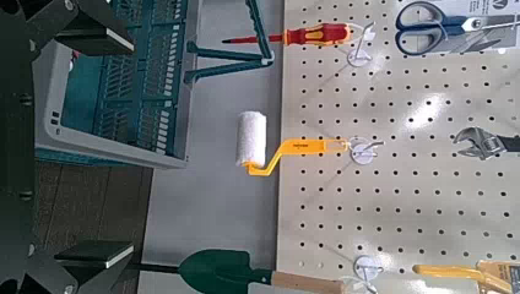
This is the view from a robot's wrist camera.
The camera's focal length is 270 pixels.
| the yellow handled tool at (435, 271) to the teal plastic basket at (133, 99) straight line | 17.2 inches |
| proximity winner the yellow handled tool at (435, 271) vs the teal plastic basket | The yellow handled tool |
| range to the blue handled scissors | 14.3 inches |
